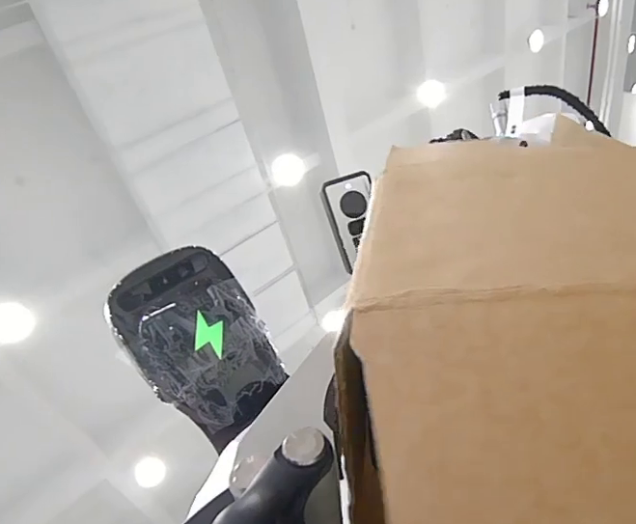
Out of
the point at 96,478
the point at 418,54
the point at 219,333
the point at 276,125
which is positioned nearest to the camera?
the point at 219,333

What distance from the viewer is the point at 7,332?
3.337 meters

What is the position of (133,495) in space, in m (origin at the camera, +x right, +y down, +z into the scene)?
(-1.611, 2.011, 4.020)

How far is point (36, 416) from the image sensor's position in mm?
3510

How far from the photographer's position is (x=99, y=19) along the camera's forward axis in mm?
3191

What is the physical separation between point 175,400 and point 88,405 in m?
3.656

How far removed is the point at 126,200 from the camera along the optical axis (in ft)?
11.836

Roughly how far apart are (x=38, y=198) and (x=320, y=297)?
2.455 meters

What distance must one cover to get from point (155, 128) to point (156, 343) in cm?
327.2

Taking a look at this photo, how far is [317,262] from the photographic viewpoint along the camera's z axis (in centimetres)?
485.7

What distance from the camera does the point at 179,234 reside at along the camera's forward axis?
3.747 meters

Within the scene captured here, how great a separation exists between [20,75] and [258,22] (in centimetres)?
185.9

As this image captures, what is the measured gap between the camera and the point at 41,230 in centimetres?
336.2

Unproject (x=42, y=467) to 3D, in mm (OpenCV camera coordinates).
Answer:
(-2056, 1535, 3588)

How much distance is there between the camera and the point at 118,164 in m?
3.422

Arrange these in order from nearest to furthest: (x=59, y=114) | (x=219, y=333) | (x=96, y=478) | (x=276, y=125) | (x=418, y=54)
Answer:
1. (x=219, y=333)
2. (x=59, y=114)
3. (x=96, y=478)
4. (x=276, y=125)
5. (x=418, y=54)

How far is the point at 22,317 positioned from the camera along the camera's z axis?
11.044 ft

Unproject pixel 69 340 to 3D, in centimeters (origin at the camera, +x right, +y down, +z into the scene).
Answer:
(-176.2, 57.5, 355.0)

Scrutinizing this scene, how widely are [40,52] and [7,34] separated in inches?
6.94

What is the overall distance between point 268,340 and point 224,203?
3457 millimetres

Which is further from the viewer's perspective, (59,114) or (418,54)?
(418,54)

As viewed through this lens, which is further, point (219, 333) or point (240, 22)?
point (240, 22)

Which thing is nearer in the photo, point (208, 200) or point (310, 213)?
point (208, 200)
